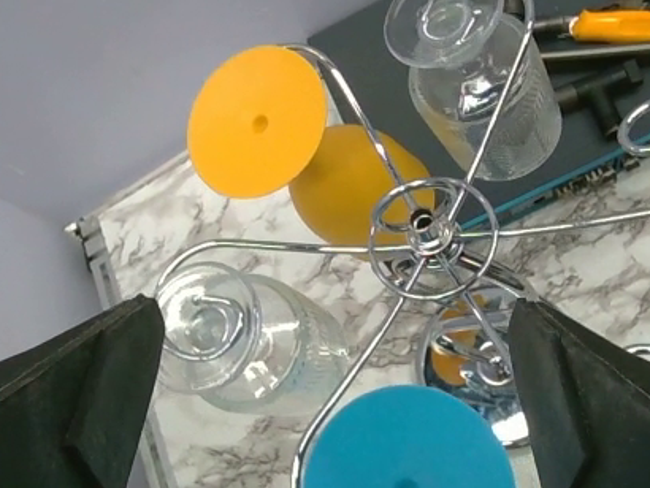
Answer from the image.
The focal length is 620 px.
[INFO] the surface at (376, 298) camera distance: 60.7 centimeters
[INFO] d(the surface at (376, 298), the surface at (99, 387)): 50.1 centimeters
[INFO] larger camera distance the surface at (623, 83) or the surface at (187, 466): the surface at (187, 466)
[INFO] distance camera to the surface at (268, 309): 28.3 centimeters
